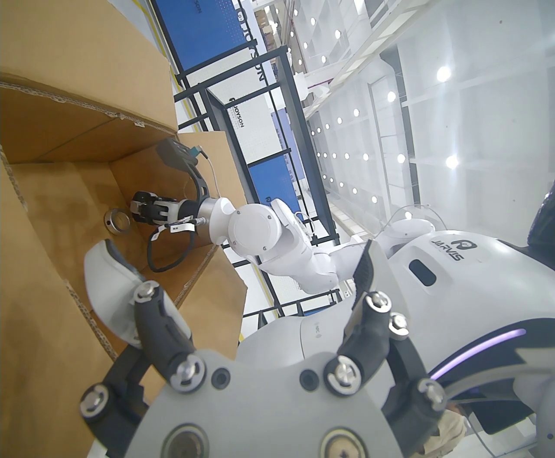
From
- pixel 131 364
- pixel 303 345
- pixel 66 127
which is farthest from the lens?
pixel 303 345

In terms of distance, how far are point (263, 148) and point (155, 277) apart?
9.513ft

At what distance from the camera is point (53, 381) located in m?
0.095

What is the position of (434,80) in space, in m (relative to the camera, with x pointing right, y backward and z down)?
(3.423, -3.884, -3.083)

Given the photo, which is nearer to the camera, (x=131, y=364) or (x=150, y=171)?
(x=131, y=364)

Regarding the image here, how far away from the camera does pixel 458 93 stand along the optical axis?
3700 mm

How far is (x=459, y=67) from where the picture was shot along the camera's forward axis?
353.1cm

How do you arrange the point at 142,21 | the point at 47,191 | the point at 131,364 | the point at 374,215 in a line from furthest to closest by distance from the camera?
1. the point at 374,215
2. the point at 142,21
3. the point at 47,191
4. the point at 131,364

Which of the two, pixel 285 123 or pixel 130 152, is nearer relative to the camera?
pixel 130 152

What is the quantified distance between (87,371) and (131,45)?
1.175ft

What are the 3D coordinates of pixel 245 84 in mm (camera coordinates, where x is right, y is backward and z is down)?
(-265, -2717, -1983)

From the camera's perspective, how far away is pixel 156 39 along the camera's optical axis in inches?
88.08

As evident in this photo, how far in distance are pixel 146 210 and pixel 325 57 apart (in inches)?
273.63

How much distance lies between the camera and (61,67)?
0.497ft

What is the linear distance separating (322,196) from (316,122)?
672.2 cm

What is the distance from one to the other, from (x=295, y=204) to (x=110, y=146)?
3004mm

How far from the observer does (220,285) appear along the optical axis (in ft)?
1.205

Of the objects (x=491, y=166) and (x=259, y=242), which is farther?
(x=491, y=166)

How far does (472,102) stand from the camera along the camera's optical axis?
3.640m

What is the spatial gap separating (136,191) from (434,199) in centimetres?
601.5

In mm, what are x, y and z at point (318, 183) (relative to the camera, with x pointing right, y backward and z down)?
(236, -913, -217)

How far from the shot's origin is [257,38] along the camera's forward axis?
2553 mm

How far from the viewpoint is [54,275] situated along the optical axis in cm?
12.2
